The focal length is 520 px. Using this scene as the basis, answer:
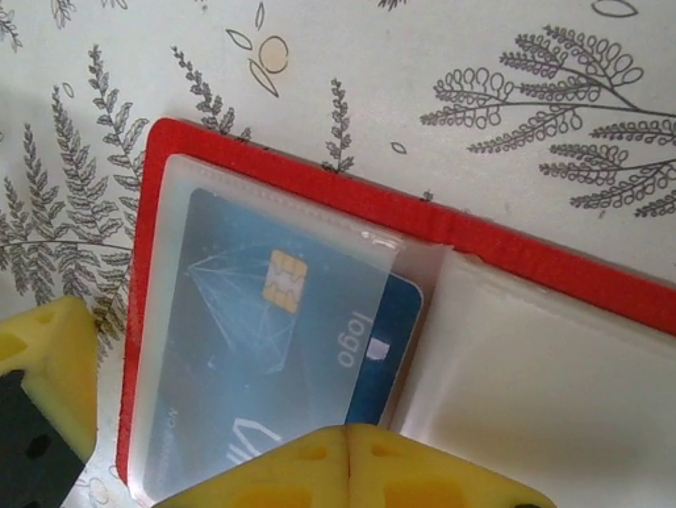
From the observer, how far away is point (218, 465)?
0.403ft

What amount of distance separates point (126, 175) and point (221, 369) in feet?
0.184

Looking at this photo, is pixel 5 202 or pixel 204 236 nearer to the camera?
pixel 204 236

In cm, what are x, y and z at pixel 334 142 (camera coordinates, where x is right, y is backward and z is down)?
(-0.1, -10.1, -2.2)

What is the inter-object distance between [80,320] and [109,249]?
0.021 m

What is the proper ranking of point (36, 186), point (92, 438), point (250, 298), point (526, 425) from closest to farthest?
point (526, 425)
point (250, 298)
point (92, 438)
point (36, 186)

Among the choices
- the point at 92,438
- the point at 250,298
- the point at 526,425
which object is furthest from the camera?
the point at 92,438

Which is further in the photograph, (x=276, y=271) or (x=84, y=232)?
(x=84, y=232)

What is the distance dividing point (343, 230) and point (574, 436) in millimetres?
52

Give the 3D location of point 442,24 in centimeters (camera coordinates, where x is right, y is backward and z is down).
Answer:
(1.8, -8.8, -3.9)

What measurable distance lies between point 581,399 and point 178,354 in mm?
89

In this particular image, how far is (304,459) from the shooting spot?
0.254 ft

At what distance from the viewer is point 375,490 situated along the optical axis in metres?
0.068

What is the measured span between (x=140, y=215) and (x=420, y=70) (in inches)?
3.06

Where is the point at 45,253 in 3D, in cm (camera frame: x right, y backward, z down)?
(-8.9, -15.6, 0.0)

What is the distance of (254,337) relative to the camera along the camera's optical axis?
11.0 centimetres

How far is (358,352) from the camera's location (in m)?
0.098

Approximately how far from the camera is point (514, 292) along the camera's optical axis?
0.274 feet

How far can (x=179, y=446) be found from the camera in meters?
0.129

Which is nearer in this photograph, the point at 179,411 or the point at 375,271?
the point at 375,271

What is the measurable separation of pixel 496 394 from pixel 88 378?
104mm

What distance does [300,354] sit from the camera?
0.105 meters

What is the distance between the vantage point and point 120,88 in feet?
0.421
